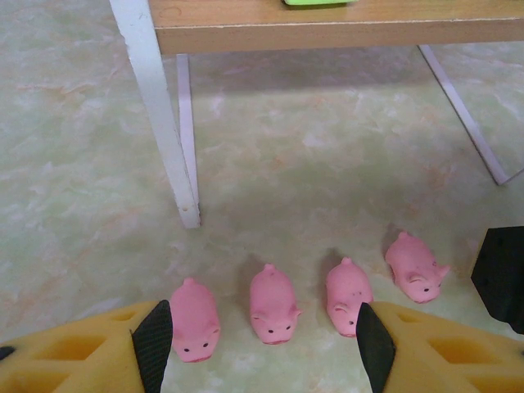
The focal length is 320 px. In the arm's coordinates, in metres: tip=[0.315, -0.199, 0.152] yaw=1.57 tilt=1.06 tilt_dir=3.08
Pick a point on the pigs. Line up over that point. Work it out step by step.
Pigs: at (195, 320)
Where the gripper would land: (244, 348)
Gap right in the image ≈ -0.031 m
Gap up in the image ≈ 0.012 m
Image right, in the arm's axes = (cos(yaw), sin(yaw)) = (cos(1.57), sin(1.57)) = (0.001, 1.000)
Image up, in the arm's axes = (-sin(yaw), cos(yaw)) = (-1.000, 0.001)
Move = gap right × image right + gap up × image up = -0.031 × (0.001, 1.000) + 0.012 × (-1.000, 0.001) = (-0.012, -0.031) m
Goal = tip + move = (0.315, -0.199) + (-0.012, -0.031) = (0.303, -0.230) m
Length of the move = √((-0.012)² + (-0.031)²) = 0.033 m
Lined up already (within 0.02 m)? 0.033 ≥ 0.02, so no
